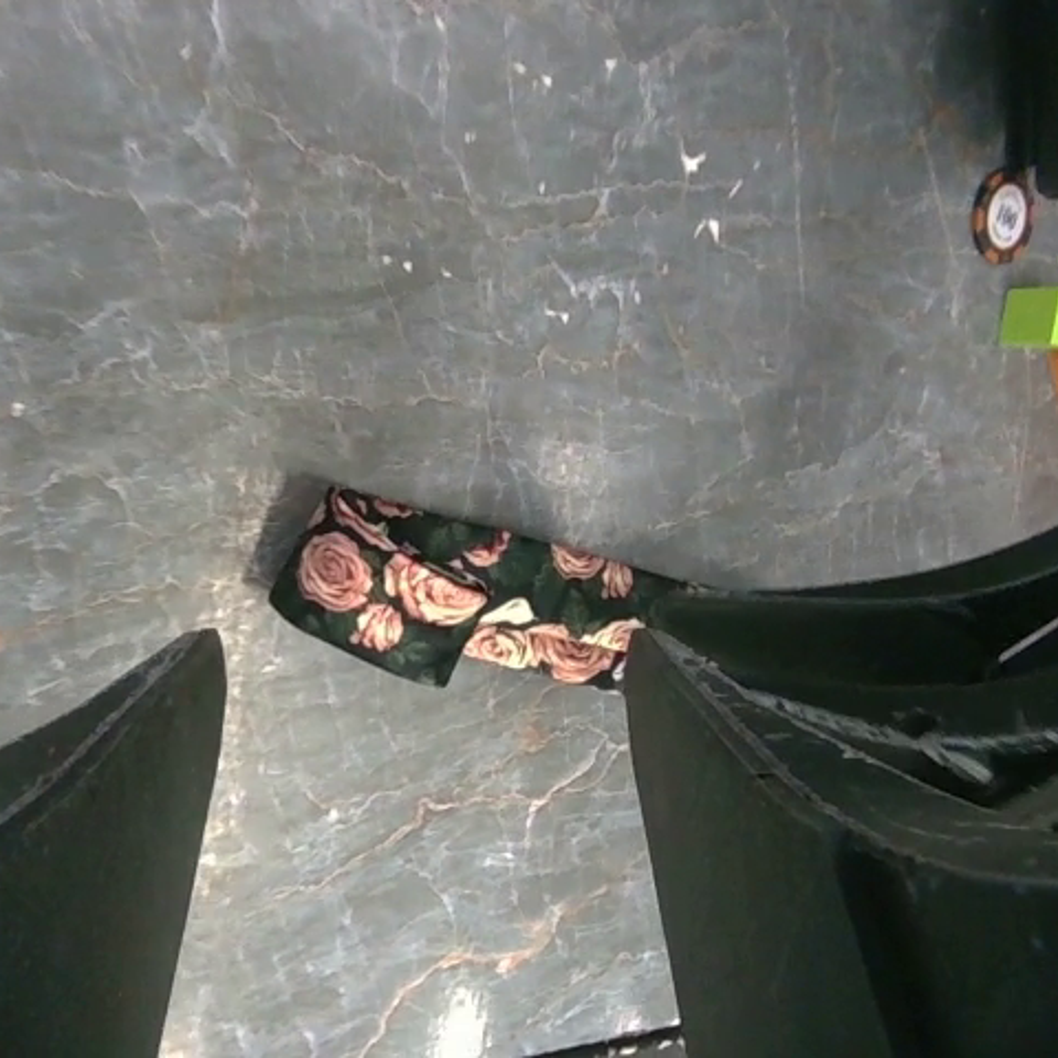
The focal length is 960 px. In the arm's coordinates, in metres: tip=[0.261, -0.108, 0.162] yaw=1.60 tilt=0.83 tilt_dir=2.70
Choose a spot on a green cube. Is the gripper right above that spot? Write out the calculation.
Green cube: at (1048, 309)
Going straight down, the gripper lands at: (200, 523)
Offset right in the picture ~ 0.368 m
Offset up in the picture ~ 0.068 m
Picture right, in the arm's axes = (cos(yaw), sin(yaw)) = (cos(1.60), sin(1.60)) = (-0.029, 1.000)
Picture up, in the arm's axes = (-sin(yaw), cos(yaw)) = (-1.000, -0.029)
Move = offset right * picture right + offset up * picture up = 0.368 * (-0.029, 1.000) + 0.068 * (-1.000, -0.029) = (-0.079, 0.366) m
Target = tip + move = (0.261, -0.108) + (-0.079, 0.366) = (0.182, 0.258) m
Distance to move = sqrt((-0.079)**2 + 0.366**2) = 0.374 m
Lined up (within 0.02 m)? 0.374 >= 0.02, so no
